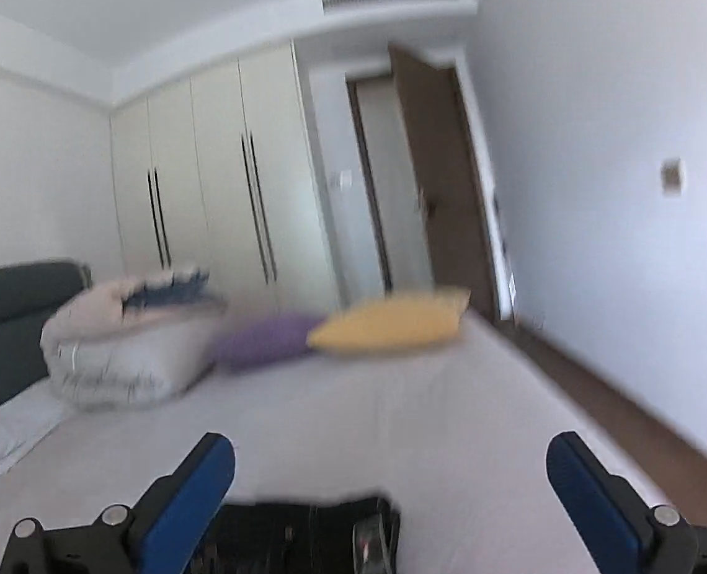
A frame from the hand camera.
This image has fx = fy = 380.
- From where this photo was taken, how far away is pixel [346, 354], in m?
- around 1.151 m
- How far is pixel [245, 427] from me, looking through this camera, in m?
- around 0.778 m
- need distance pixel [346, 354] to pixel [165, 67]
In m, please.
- around 2.784 m
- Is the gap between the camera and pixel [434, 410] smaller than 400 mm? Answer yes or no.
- no
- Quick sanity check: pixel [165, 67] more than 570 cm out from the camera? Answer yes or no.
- no
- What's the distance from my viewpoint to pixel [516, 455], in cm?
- around 46.7 cm
